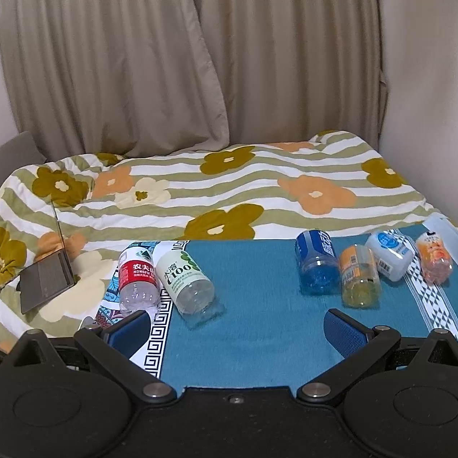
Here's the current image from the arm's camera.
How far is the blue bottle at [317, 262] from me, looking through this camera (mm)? 366 mm
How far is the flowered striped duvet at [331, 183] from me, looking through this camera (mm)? 988 mm
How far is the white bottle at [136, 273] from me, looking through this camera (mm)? 379 mm
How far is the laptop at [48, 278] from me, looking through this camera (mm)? 727 mm
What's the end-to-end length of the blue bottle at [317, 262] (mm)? 100 mm
